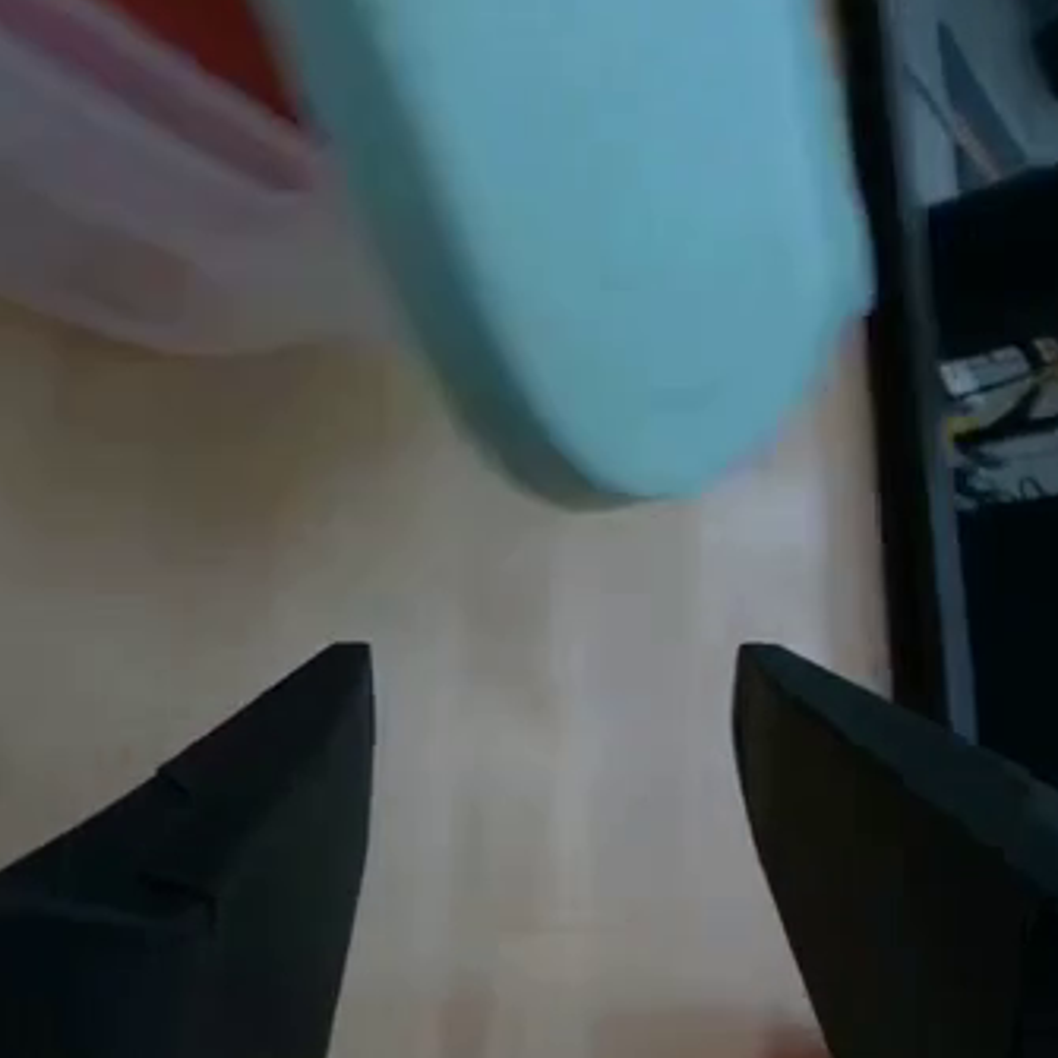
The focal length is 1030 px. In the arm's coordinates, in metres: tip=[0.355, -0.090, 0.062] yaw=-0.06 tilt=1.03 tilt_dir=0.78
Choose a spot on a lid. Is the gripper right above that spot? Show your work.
Lid: pixel (592, 194)
Spot straight below the gripper: (209, 731)
Error right in the image ≈ -0.011 m (measured parallel to the ground, though from here the point appears right of the landing spot)
Error up in the image ≈ 0.048 m
Image right, in the arm's axes = (cos(yaw), sin(yaw)) = (cos(-0.06), sin(-0.06)) = (0.998, -0.060)
Image up, in the arm's axes = (-sin(yaw), cos(yaw)) = (0.060, 0.998)
Move = error right * image right + error up * image up = -0.011 * (0.998, -0.060) + 0.048 * (0.060, 0.998) = (-0.008, 0.049) m
Goal = tip + move = (0.355, -0.090) + (-0.008, 0.049) = (0.347, -0.041) m
Length of the move = sqrt((-0.008)^2 + 0.049^2) = 0.050 m
Lined up (within 0.02 m)? 0.050 >= 0.02, so no
